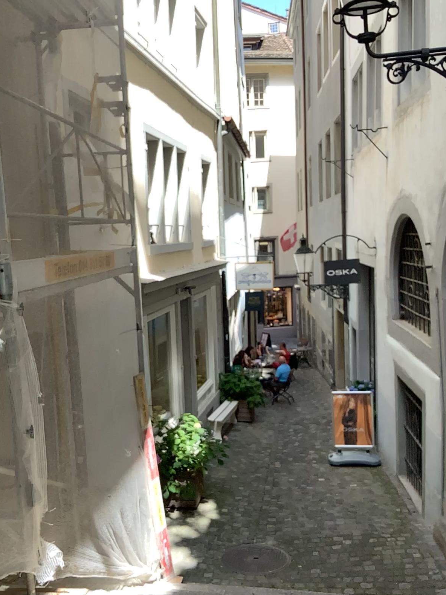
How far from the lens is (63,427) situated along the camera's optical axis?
337 centimetres

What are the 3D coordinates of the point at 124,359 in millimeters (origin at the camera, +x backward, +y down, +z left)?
(-4163, 433, 683)

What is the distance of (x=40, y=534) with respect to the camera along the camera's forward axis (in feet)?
9.19

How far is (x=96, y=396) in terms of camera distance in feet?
12.5

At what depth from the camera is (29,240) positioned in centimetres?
293

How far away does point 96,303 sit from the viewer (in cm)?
389

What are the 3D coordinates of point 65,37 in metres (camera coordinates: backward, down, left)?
(-3.53, -1.51, 0.92)

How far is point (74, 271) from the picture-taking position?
3.55 m

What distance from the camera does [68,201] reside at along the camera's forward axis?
3.48m

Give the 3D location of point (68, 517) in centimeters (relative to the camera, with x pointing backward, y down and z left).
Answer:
(-344, 128, 90)

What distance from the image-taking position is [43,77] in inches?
125

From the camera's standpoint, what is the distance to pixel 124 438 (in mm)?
4063
